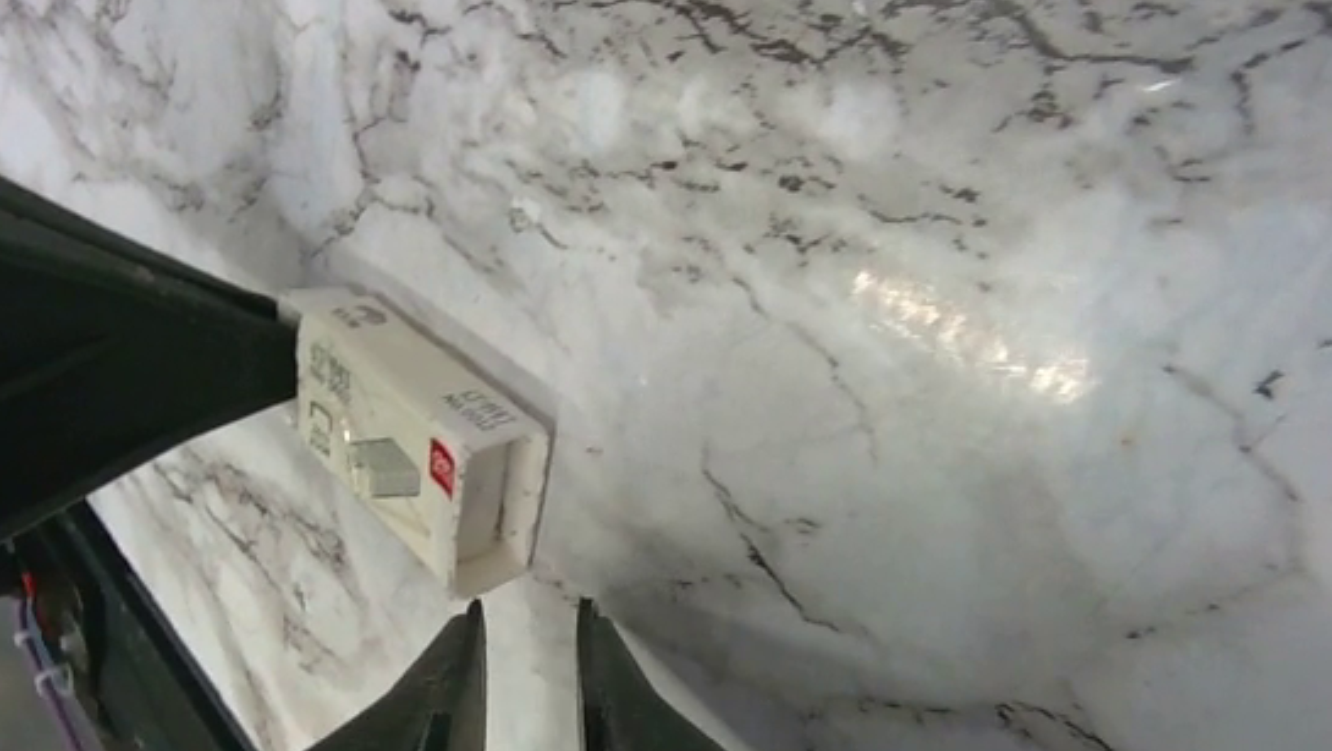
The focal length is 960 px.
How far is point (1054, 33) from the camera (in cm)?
8.9
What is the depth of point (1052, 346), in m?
0.097
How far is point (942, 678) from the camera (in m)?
0.116
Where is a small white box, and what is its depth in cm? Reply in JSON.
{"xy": [426, 441], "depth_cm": 15.7}
